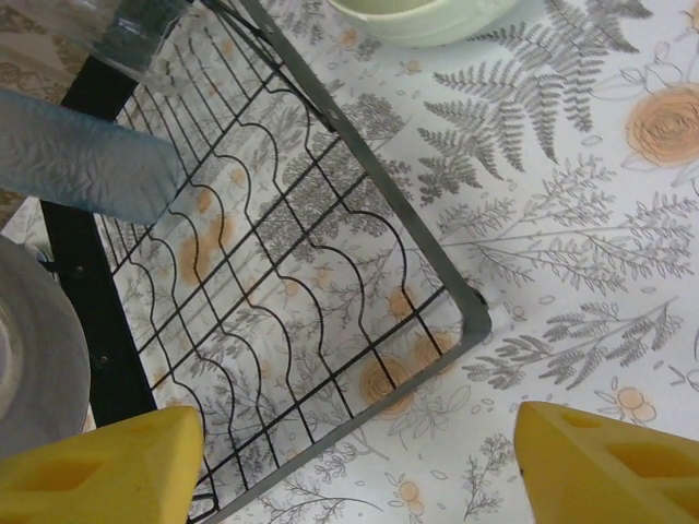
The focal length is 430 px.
What distance separates the surface at (387, 94) from the camera? -> 11.9 inches
What distance separates the surface at (499, 47) from the camera? -> 10.3 inches
What distance separates the surface at (638, 229) from the camera? -> 8.5 inches
What distance separates the surface at (31, 19) from the camera? -> 17.5 inches
What distance separates the surface at (624, 176) from the camera? -> 8.7 inches
